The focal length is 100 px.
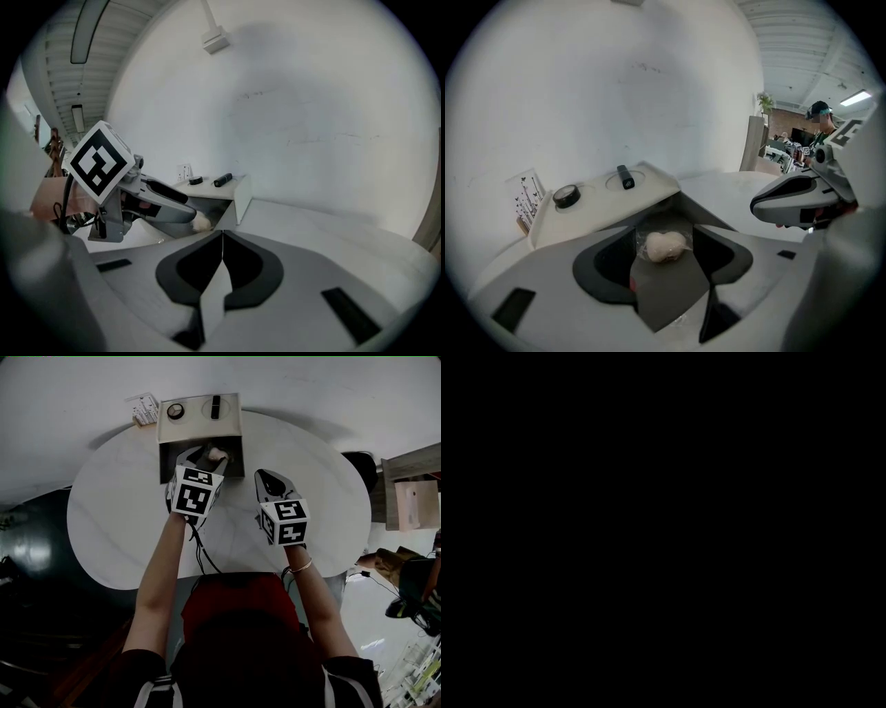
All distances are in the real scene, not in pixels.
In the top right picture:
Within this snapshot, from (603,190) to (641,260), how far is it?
0.434ft

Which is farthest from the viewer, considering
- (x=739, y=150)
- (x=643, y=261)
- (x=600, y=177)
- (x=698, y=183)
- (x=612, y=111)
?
(x=739, y=150)

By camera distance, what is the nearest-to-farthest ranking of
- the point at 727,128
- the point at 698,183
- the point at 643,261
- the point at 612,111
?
1. the point at 643,261
2. the point at 612,111
3. the point at 698,183
4. the point at 727,128

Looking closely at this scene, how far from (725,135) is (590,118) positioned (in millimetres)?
581

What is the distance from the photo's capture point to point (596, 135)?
7.07 inches

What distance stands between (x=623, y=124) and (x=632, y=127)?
2.3 cm

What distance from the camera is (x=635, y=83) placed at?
18.0cm

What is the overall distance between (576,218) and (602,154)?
13.7 cm

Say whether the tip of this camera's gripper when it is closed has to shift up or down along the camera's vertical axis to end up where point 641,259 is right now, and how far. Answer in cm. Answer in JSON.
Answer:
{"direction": "down", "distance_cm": 7.1}

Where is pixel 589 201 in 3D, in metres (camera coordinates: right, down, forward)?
(-0.124, 0.042, 0.148)

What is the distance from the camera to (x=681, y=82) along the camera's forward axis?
0.783 feet

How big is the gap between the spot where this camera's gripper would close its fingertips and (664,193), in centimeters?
6.0

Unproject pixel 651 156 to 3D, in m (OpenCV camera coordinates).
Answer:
(-0.036, -0.053, 0.275)

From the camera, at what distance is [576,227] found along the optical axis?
4.11 inches

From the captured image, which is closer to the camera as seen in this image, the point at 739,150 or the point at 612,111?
the point at 612,111

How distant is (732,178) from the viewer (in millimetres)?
349

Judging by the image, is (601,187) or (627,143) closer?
(601,187)

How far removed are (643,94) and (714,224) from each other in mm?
294

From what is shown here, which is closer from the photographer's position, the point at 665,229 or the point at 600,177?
the point at 665,229

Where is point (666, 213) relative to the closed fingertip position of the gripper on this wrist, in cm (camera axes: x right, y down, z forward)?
(-0.4, 2.0, 9.0)

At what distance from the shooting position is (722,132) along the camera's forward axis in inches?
18.00

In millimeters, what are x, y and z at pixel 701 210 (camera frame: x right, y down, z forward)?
(56, 52, 148)

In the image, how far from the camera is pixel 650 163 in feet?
0.925

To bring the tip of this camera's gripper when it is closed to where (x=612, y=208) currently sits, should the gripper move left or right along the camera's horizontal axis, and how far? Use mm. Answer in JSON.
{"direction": "left", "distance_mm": 84}

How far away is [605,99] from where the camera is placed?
0.531ft

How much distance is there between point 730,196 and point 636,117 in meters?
0.316

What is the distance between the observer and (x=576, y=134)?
0.511 feet
